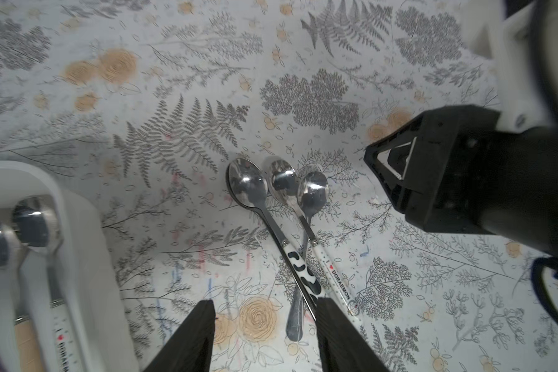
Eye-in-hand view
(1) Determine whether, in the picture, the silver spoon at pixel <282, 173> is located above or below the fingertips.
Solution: In the picture, the silver spoon at pixel <282, 173> is above the fingertips.
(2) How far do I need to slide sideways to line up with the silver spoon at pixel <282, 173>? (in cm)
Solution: Taken left-right from the claw, the silver spoon at pixel <282, 173> is located 2.2 centimeters to the right.
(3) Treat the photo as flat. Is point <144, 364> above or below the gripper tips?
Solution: Point <144, 364> appears below the gripper tips in the photo.
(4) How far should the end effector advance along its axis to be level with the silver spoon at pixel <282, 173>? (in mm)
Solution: The axial distance from the jaws to the silver spoon at pixel <282, 173> is 149 millimeters.
